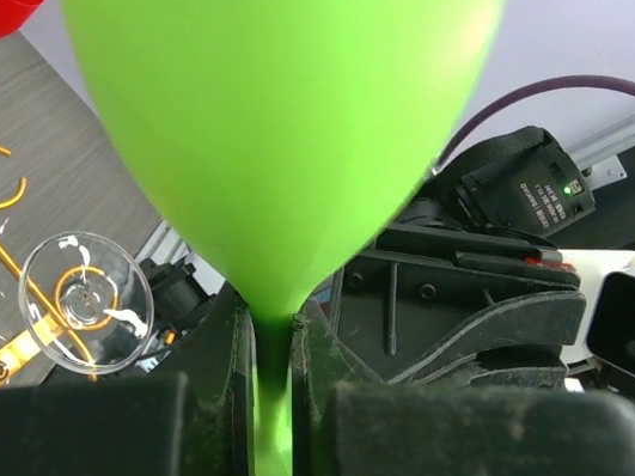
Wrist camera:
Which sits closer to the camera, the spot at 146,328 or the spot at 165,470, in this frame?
The spot at 165,470
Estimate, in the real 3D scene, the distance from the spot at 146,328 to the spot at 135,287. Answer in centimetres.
2.3 cm
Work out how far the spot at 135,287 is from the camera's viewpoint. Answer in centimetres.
28.3 cm
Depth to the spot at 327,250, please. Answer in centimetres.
10.0 cm
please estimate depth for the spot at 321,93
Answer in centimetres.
7.4 cm
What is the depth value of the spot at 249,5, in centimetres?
6.6 cm
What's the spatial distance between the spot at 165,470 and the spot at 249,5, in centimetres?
5.5 cm
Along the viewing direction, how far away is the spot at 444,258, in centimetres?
22.7 cm
